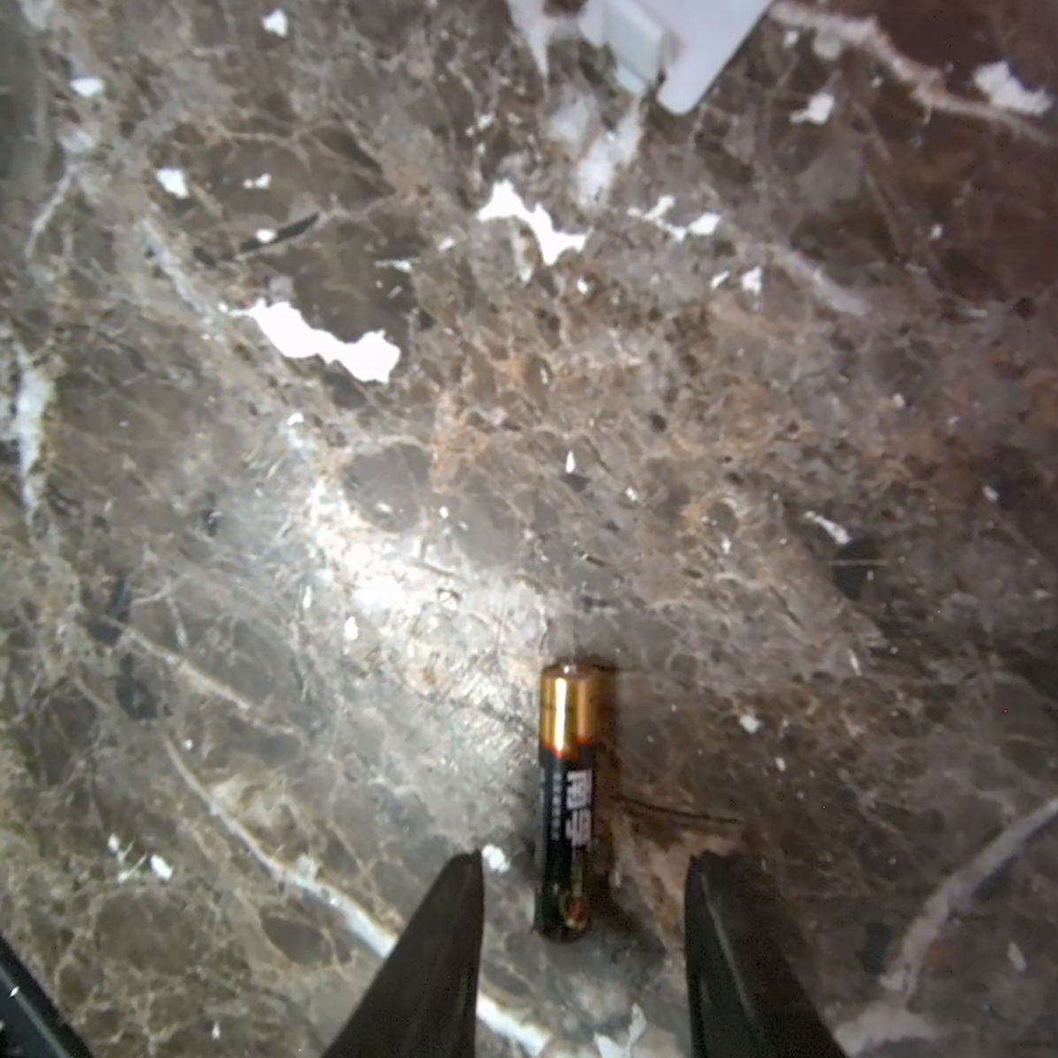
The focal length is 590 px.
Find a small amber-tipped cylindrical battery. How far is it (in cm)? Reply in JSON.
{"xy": [571, 685], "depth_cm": 9.8}
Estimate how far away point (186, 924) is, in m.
0.123
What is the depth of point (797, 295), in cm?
9.9
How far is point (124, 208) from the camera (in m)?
0.117
